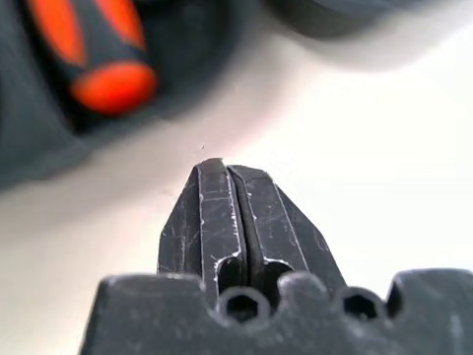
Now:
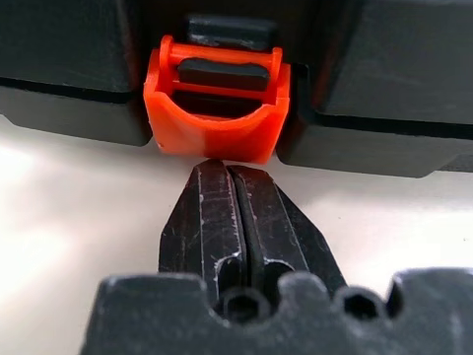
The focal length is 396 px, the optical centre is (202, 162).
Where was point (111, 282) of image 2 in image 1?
on the gripper
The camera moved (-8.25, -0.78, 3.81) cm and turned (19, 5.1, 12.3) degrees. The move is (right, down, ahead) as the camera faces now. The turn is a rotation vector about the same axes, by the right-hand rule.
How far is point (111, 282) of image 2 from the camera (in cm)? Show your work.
In image 1: it moves with the camera, so can't triangulate
Estimated depth ≈ 5.3 cm
